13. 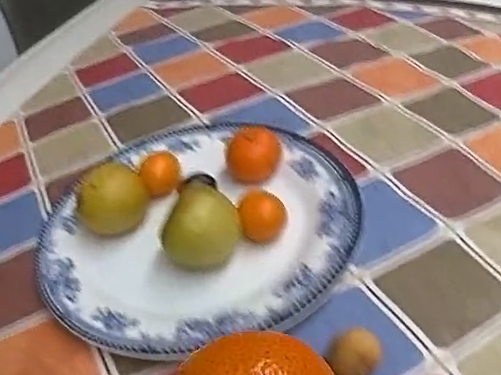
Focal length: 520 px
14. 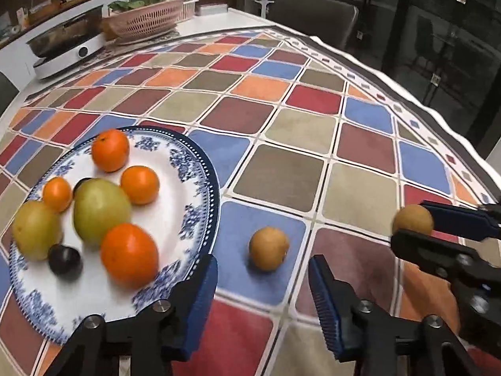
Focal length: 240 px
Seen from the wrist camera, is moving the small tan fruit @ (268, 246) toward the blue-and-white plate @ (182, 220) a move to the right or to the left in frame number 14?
Left.
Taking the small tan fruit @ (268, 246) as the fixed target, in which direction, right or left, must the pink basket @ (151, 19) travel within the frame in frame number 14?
Right.
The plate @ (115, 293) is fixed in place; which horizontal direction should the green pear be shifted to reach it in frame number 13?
Left.
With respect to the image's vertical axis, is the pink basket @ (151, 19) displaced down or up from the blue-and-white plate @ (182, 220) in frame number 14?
Up.
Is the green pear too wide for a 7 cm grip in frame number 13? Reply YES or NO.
NO.
